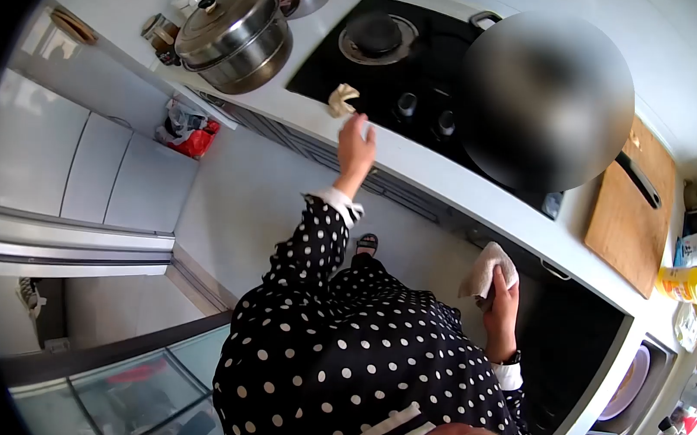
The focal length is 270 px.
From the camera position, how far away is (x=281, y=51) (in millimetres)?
604

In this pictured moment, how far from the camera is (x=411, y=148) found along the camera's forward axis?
548mm

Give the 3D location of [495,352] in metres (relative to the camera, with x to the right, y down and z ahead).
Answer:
(0.234, 0.223, 0.344)

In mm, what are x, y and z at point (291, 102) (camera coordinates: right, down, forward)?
(-155, -300, 640)

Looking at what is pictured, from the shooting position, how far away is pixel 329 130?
0.604m

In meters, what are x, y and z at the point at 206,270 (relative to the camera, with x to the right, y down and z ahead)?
(-0.976, 0.344, 1.593)

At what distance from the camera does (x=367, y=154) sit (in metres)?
0.467

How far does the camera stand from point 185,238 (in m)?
1.621

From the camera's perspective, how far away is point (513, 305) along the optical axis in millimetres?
365

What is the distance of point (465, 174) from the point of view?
0.529 metres

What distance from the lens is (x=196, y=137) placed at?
1597 millimetres

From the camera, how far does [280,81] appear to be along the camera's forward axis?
64.3cm
